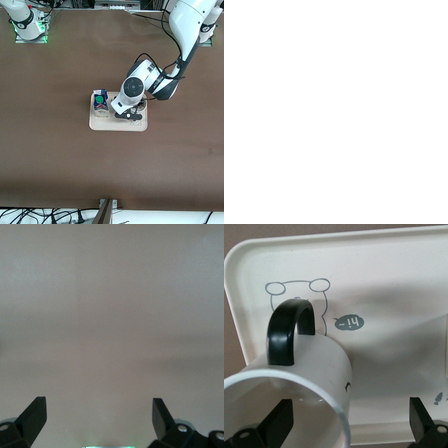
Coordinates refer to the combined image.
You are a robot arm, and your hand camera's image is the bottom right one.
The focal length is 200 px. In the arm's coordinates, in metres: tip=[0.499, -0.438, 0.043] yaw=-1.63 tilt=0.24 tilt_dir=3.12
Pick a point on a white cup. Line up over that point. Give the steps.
White cup: pixel (309, 374)
Going straight down, the gripper lands at: (352, 402)
Error right in the picture ≈ -0.023 m
Error up in the picture ≈ 0.047 m
Picture right, in the arm's axes = (cos(yaw), sin(yaw)) = (cos(-1.63), sin(-1.63)) = (-0.059, -0.998)
Picture up, in the arm's axes = (-sin(yaw), cos(yaw)) = (0.998, -0.059)
Move = error right * picture right + error up * picture up = -0.023 * (-0.059, -0.998) + 0.047 * (0.998, -0.059) = (0.048, 0.020) m
Goal = tip + move = (0.499, -0.438) + (0.048, 0.020) = (0.547, -0.418) m
Length of the move = sqrt(0.048^2 + 0.020^2) = 0.052 m
Lined up before moving (within 0.02 m)? 0.052 >= 0.02, so no
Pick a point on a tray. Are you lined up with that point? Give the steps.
Tray: pixel (404, 269)
Going straight down, the gripper lands at: (352, 402)
Error right in the picture ≈ 0.048 m
Error up in the picture ≈ 0.103 m
Picture right, in the arm's axes = (cos(yaw), sin(yaw)) = (cos(-1.63), sin(-1.63)) = (-0.059, -0.998)
Picture up, in the arm's axes = (-sin(yaw), cos(yaw)) = (0.998, -0.059)
Move = error right * picture right + error up * picture up = 0.048 * (-0.059, -0.998) + 0.103 * (0.998, -0.059) = (0.100, -0.054) m
Goal = tip + move = (0.499, -0.438) + (0.100, -0.054) = (0.599, -0.492) m
Length of the move = sqrt(0.100^2 + (-0.054)^2) = 0.114 m
Lined up (within 0.02 m)? 0.114 >= 0.02, so no
